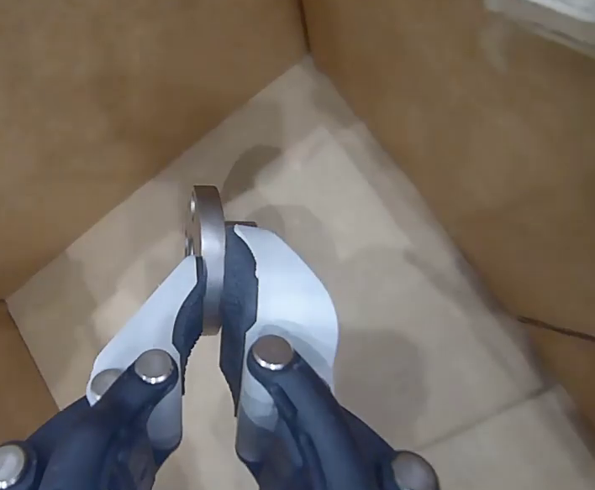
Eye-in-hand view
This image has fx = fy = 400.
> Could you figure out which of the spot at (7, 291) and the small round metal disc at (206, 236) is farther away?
The spot at (7, 291).
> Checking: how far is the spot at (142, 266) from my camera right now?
7.9 inches.
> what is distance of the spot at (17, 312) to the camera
8.3 inches.
